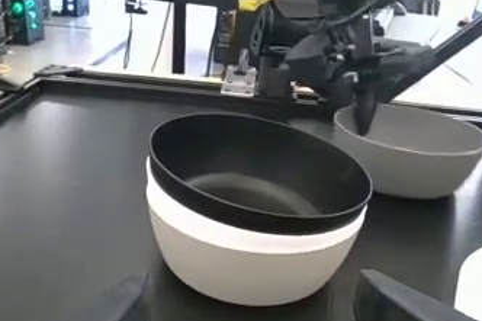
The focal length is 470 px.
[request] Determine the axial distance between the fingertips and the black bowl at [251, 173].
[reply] Around 31.5 cm to go.
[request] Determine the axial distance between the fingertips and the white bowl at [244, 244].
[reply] Around 16.9 cm to go.
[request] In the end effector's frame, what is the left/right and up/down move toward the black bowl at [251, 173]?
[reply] You'd move 2.4 cm to the right and 5.5 cm down.
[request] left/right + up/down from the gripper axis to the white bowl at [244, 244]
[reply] The in-plane displacement from the gripper axis to the white bowl at [244, 244] amounts to 0.9 cm to the right and 6.1 cm down.
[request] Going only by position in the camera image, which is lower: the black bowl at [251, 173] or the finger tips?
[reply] In the camera image, the finger tips appear lower than the black bowl at [251, 173].
